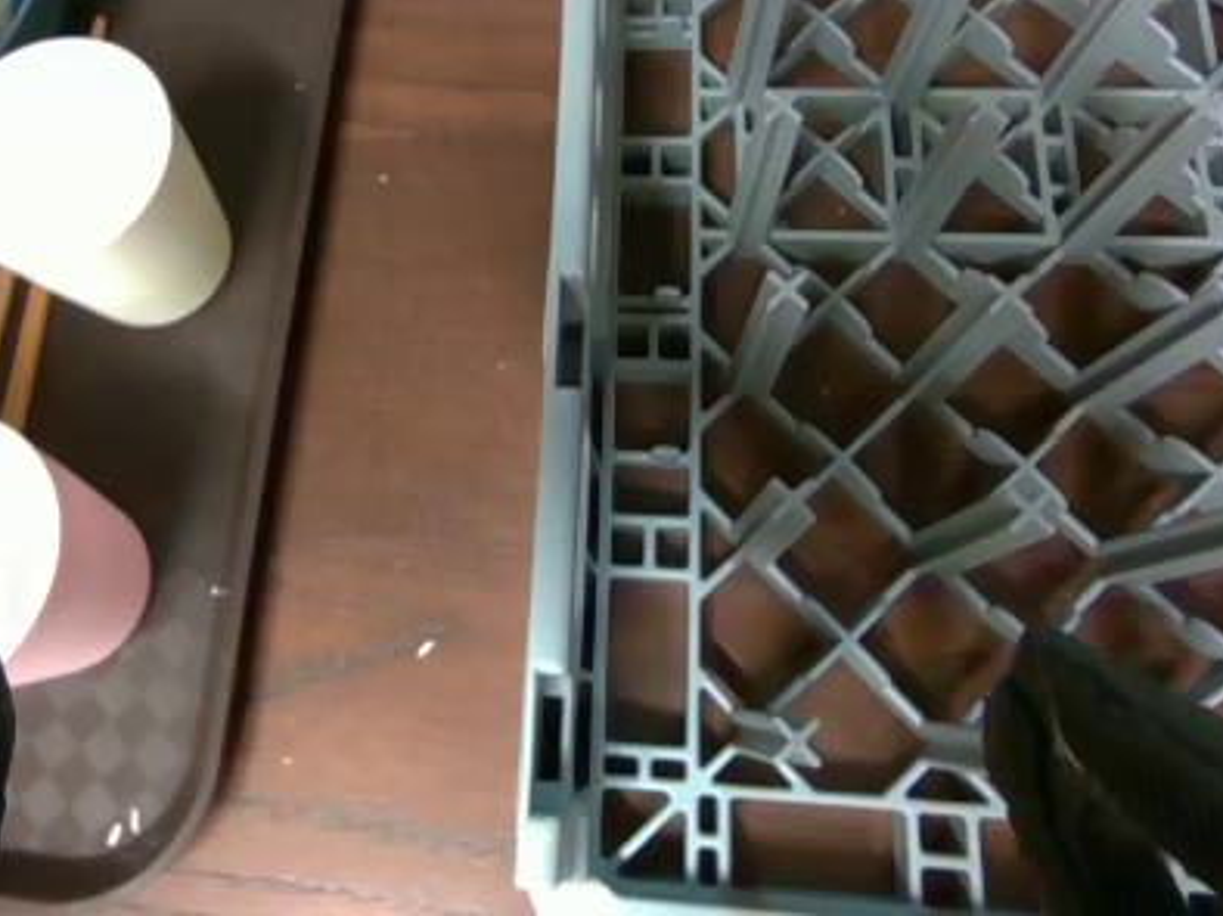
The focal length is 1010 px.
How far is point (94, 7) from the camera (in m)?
0.419
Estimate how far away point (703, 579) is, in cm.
31.2
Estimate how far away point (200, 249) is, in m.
0.341
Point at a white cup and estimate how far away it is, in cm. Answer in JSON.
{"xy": [69, 184], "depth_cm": 29.6}
